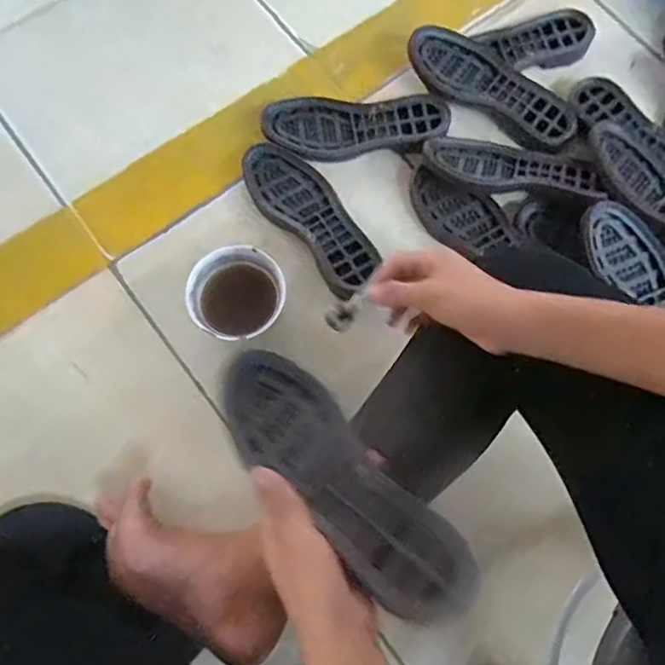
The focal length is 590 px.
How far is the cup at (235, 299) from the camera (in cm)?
71.4
